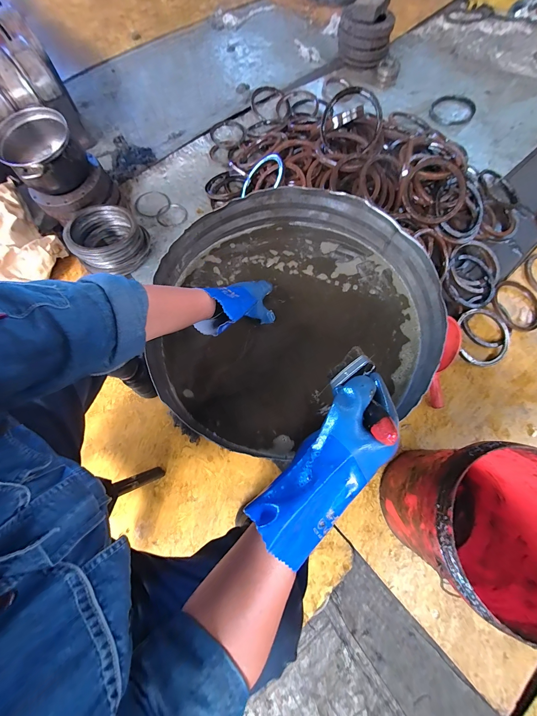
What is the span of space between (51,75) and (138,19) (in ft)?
3.349

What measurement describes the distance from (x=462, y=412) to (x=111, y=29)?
2.552m

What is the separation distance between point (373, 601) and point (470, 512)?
1.118ft

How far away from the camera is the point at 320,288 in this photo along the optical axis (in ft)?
2.006

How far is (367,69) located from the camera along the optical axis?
132.0 centimetres

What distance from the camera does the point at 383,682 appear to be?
60.1 centimetres

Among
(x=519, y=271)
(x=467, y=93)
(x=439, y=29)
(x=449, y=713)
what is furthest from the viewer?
(x=439, y=29)

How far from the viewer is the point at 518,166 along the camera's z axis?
109.4cm

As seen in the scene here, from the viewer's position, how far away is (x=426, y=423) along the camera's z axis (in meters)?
0.805

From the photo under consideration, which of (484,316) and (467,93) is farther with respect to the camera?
(467,93)

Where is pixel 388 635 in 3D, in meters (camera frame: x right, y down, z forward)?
(0.286, 0.660, 0.635)

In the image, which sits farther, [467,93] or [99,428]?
[467,93]

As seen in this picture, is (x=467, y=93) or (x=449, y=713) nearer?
(x=449, y=713)

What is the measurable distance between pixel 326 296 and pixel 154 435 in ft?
2.107

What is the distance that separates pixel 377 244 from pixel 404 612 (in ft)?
2.916

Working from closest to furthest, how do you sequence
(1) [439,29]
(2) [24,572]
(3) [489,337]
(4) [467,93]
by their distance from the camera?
(2) [24,572] < (3) [489,337] < (4) [467,93] < (1) [439,29]

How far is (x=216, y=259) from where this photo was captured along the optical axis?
24.54 inches

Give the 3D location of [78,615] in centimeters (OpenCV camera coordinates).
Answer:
(-14.1, 19.2, 19.8)

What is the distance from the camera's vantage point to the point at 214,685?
22.4cm

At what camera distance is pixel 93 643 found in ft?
0.636

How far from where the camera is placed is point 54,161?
31.06 inches

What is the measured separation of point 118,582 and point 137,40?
2.394 m

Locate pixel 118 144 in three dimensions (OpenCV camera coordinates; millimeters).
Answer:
(-659, -938, 1173)
